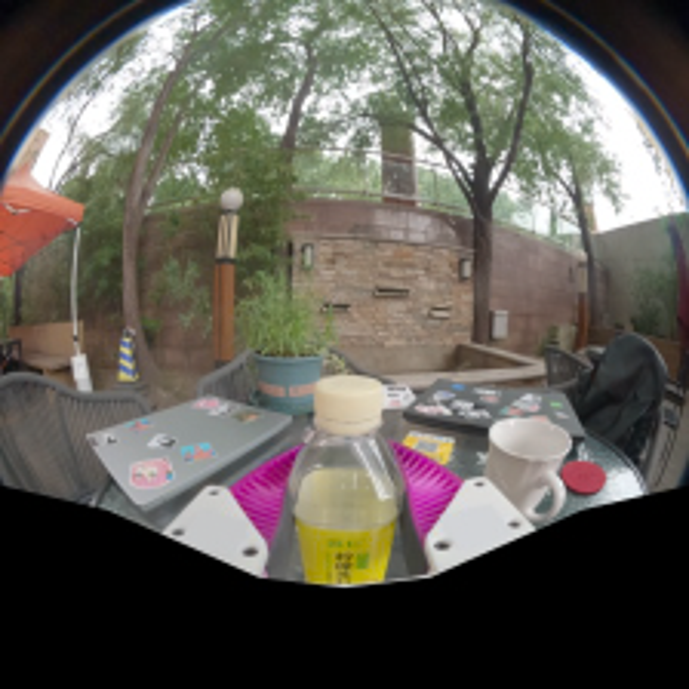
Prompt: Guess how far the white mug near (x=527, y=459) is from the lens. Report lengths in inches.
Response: ~6.8 in

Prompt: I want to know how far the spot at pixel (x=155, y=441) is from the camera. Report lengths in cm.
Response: ~28.8 cm

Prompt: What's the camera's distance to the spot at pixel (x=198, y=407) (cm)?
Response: ~44.0 cm

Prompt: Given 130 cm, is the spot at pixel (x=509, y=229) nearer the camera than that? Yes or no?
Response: No

